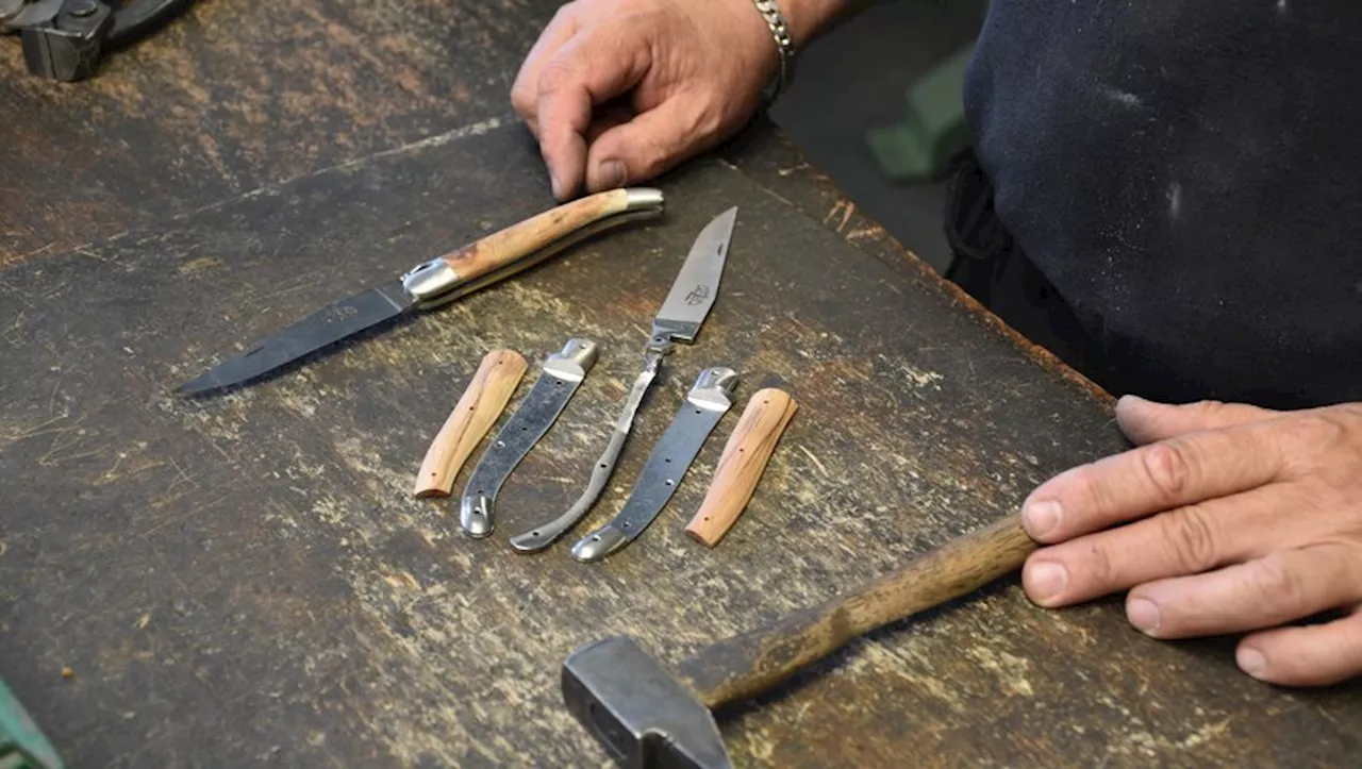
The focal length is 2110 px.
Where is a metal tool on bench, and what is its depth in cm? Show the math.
Position in the image: (436, 283)
Opposite edges: (180, 387), (654, 190)
Span in the image = √((654 − 180)² + (387 − 190)²) = 513 px
True span ≈ 20.5 cm
Distance = focal length × true span / span in the image = 2110 × 20.5 / 513 = 84.3 cm
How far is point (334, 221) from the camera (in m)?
0.885
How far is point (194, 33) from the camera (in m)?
1.009
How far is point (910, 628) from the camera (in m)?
0.737
